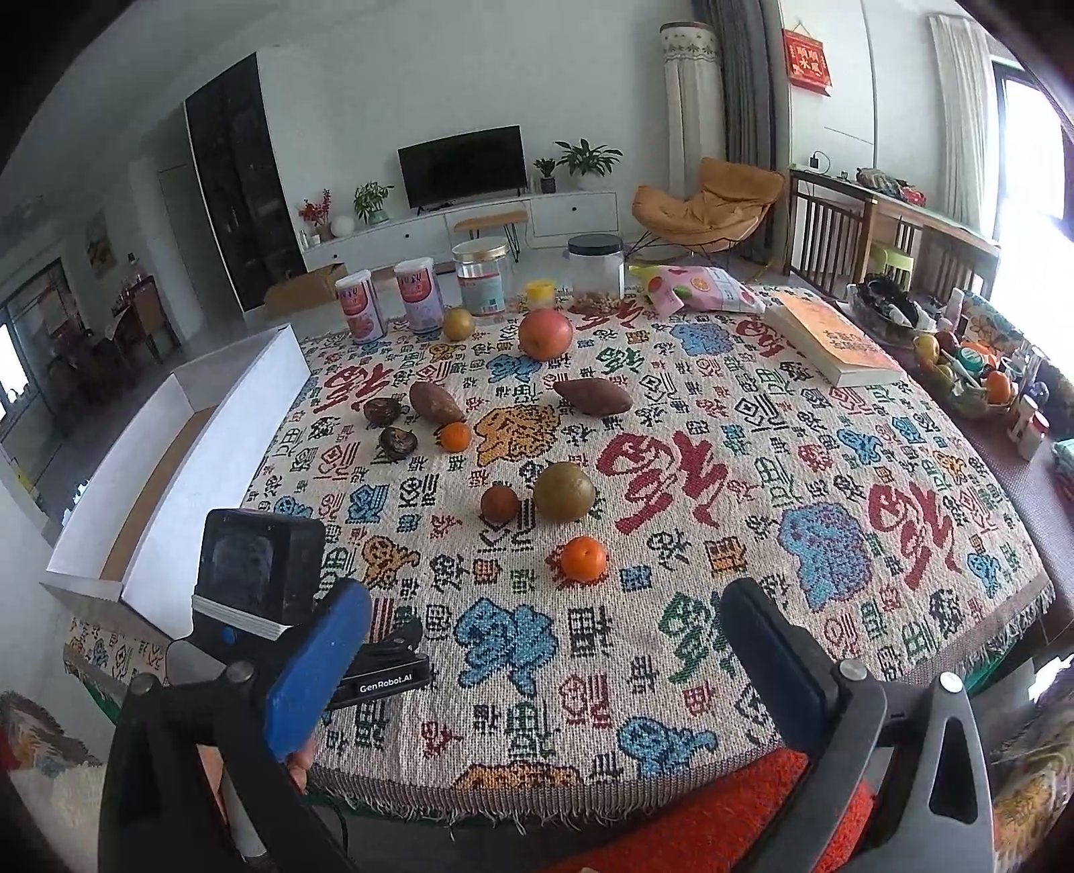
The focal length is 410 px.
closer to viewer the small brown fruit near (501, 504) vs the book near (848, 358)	the small brown fruit
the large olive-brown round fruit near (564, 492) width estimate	5.0 cm
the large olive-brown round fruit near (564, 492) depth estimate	32.4 cm
